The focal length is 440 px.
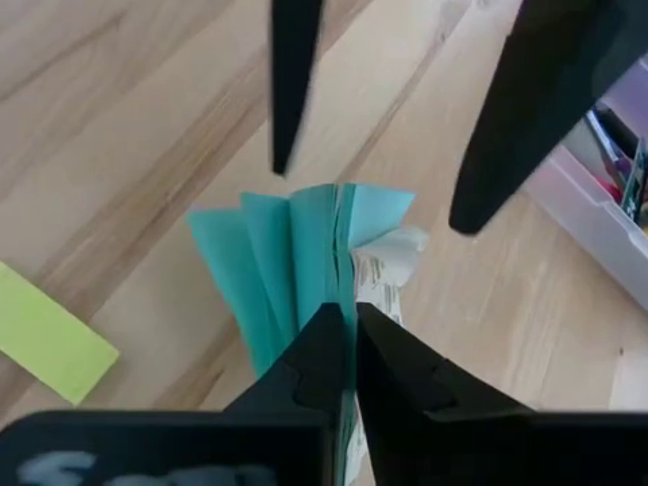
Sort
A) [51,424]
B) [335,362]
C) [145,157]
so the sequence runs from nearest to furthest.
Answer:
[51,424], [335,362], [145,157]

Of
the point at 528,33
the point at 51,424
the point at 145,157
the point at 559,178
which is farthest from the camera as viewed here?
the point at 559,178

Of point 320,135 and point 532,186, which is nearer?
point 320,135

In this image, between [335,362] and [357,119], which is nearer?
[335,362]

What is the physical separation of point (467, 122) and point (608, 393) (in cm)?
16.7

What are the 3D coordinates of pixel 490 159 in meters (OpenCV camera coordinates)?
(0.039, -0.019, 0.105)

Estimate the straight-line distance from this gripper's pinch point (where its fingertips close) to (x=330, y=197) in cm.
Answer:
3.5

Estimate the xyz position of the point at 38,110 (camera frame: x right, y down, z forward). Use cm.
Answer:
(-10.1, -4.7, 14.9)

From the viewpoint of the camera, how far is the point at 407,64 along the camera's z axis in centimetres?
24.2

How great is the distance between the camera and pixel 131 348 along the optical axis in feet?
0.469

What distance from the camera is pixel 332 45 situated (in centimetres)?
22.1

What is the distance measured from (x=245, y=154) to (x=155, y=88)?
0.043 m

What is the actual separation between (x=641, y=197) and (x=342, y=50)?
0.190 metres

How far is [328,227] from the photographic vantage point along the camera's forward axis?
11.8 cm

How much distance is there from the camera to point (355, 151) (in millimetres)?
209

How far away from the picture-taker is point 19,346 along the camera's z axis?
125 millimetres

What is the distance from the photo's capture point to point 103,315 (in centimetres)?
14.2

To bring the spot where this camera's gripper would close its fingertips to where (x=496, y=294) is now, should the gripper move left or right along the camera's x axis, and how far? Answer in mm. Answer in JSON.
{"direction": "right", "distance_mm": 82}

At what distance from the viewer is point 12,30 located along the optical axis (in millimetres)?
152

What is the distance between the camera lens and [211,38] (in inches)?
7.46

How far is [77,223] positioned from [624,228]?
0.254m

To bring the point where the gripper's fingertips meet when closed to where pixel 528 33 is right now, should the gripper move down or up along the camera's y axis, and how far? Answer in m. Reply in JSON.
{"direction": "up", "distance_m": 0.070}

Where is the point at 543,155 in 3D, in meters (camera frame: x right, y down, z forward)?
(0.048, -0.019, 0.098)

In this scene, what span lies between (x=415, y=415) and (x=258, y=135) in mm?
150

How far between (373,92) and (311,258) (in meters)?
0.138

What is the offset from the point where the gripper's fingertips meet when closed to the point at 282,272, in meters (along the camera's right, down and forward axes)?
(-0.017, -0.011, 0.012)

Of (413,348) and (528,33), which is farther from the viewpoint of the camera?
(528,33)
